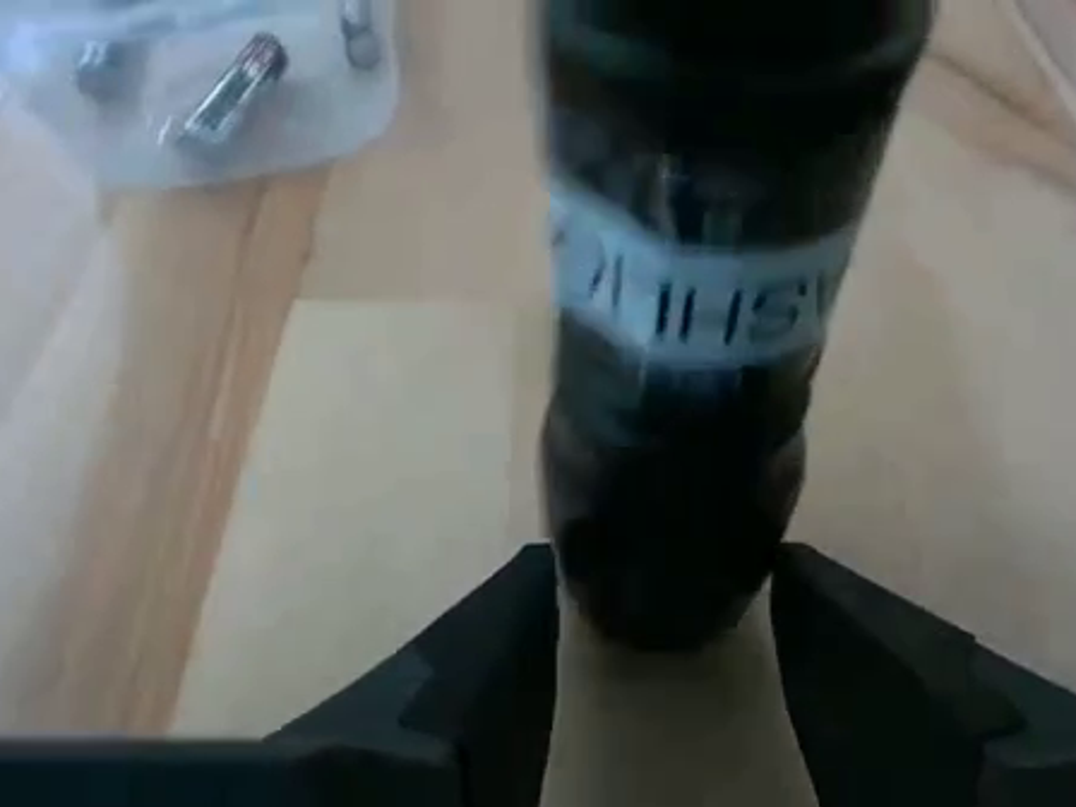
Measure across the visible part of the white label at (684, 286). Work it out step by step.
Physical size ≈ 2.6 cm
Endpoints: (553, 266), (830, 310)
Apparent size = √((830 - 553)² + (310 - 266)²) = 280 px
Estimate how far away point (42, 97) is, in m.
0.194
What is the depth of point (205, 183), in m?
0.175
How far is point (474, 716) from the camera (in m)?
0.061
